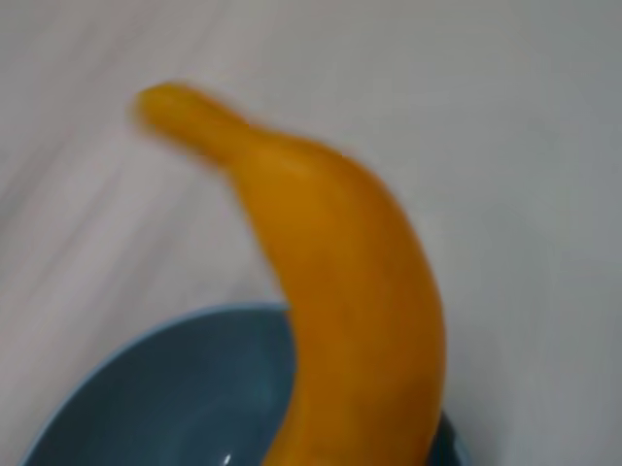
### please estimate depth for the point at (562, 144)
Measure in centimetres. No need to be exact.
Roughly 27 cm.

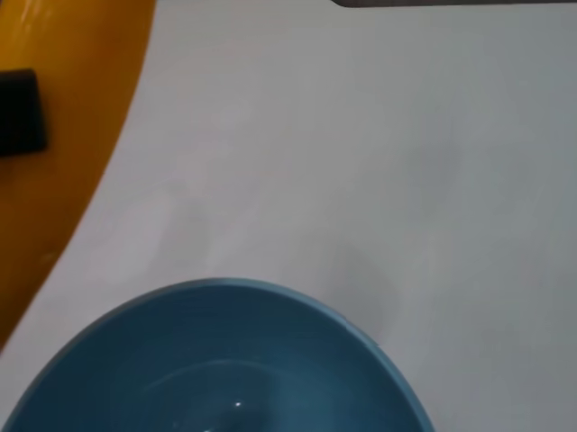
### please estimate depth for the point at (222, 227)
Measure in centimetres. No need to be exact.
Roughly 38 cm.

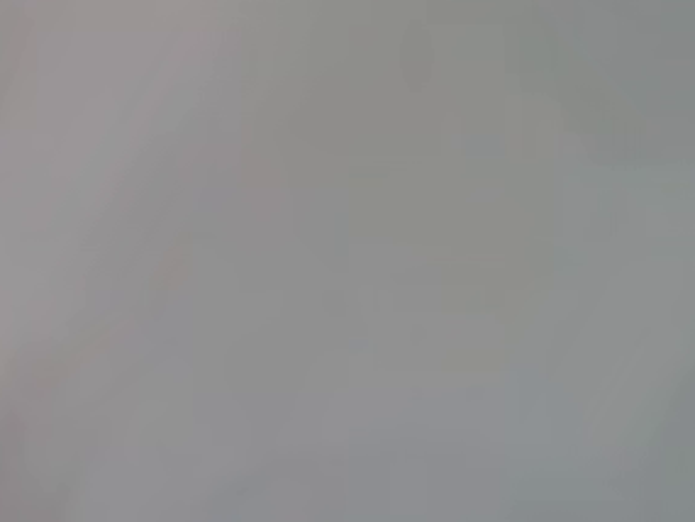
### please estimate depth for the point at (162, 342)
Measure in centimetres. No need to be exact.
Roughly 37 cm.

